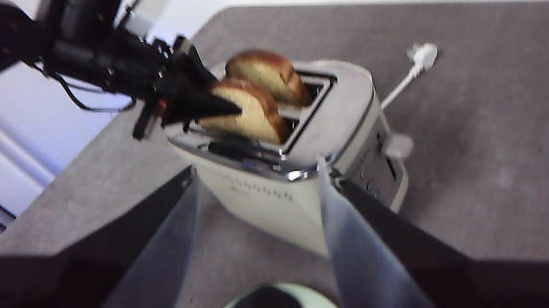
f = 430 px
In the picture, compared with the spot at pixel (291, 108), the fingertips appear lower.
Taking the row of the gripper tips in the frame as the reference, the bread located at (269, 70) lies above it.
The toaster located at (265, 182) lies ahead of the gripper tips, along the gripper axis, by 24.4 centimeters.
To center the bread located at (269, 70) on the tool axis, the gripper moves 1.0 centimeters to the right and 7.5 centimeters down.
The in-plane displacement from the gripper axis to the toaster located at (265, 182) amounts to 0.5 centimeters to the right and 16.1 centimeters down.
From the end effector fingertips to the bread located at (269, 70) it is 34.0 centimeters.
